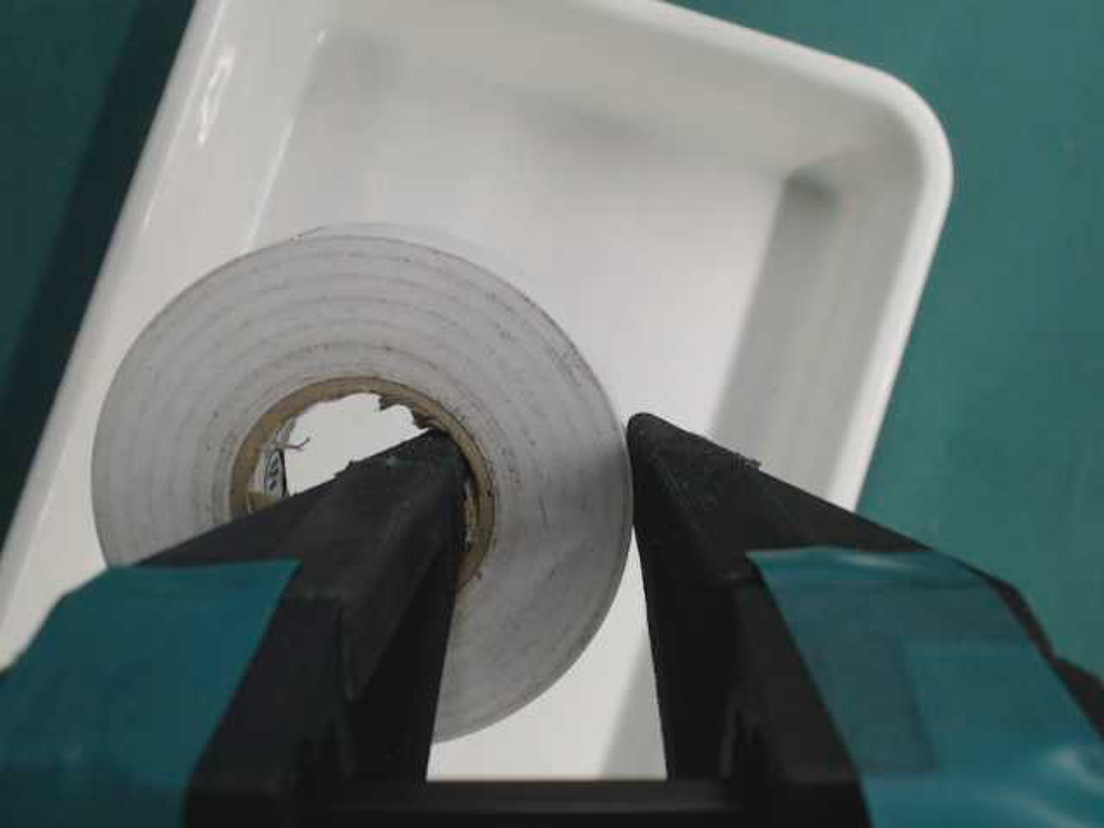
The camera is 35.2 cm above the table.
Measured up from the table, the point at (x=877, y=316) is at 3.7 cm.
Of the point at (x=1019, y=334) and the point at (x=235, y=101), the point at (x=235, y=101) is higher.
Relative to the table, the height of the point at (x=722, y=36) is 4.0 cm.
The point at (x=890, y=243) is 3.1 cm above the table.
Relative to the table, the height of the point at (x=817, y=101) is 3.2 cm.
